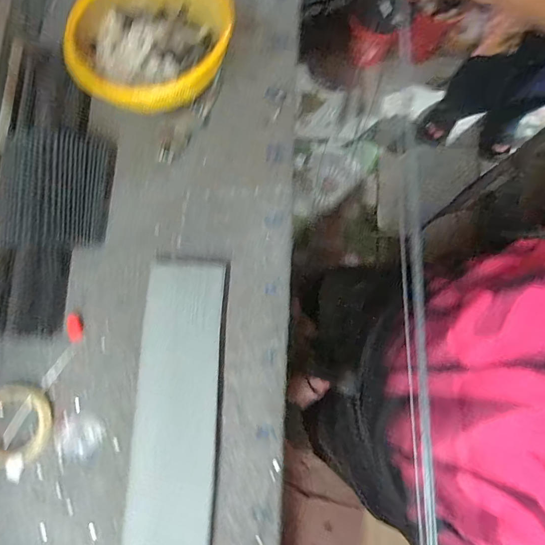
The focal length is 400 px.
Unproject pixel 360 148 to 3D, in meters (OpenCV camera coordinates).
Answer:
(0.344, -0.492, 1.612)

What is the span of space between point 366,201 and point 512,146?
58.2cm

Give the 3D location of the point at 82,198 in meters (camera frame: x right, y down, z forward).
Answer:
(-0.269, -0.104, 0.551)

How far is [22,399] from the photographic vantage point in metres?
0.499

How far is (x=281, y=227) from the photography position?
0.598 meters

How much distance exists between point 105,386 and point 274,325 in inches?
9.57

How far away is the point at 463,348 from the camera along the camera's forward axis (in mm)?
297

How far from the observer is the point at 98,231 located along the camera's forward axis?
1.828ft

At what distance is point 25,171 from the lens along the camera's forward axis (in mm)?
521

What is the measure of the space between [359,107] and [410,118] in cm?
20.8

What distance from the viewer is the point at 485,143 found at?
1577 millimetres

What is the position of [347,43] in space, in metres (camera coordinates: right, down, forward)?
(0.268, -0.836, 1.490)

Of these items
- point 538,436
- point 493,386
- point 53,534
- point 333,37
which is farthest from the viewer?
point 333,37

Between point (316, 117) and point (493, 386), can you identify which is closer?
point (493, 386)

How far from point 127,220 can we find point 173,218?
0.221ft

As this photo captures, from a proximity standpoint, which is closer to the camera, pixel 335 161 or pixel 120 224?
pixel 120 224

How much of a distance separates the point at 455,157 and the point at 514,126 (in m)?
0.215

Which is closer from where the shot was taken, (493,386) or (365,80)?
(493,386)

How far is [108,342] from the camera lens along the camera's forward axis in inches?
21.17

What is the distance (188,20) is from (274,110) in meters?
0.185

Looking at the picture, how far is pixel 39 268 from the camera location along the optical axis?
52.0cm

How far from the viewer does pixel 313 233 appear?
4.810 feet

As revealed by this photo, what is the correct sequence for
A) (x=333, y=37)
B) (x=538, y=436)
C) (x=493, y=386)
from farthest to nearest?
1. (x=333, y=37)
2. (x=493, y=386)
3. (x=538, y=436)
